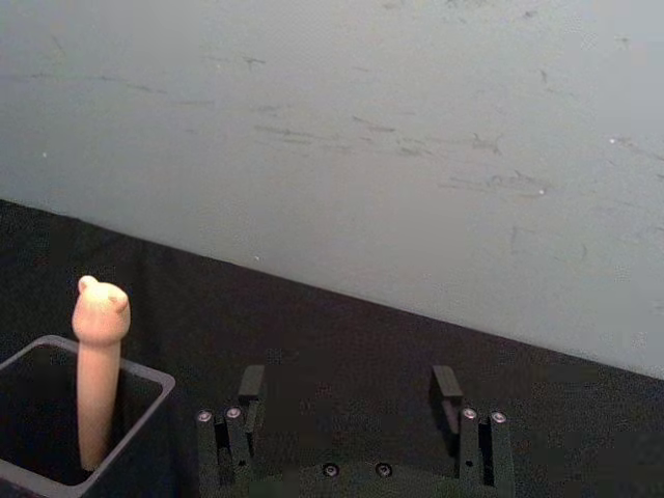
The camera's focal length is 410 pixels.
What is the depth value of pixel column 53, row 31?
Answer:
17 inches
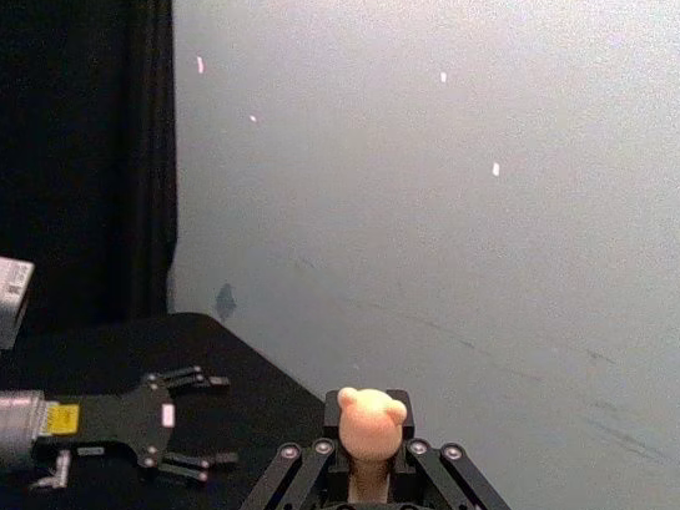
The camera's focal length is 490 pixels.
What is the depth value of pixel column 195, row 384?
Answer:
18 inches
